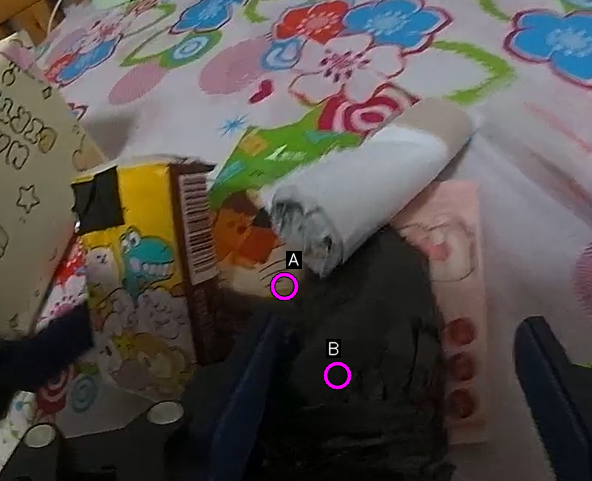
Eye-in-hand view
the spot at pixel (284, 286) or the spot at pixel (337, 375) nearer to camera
spot at pixel (337, 375)

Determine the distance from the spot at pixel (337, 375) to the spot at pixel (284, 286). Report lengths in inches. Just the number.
1.6

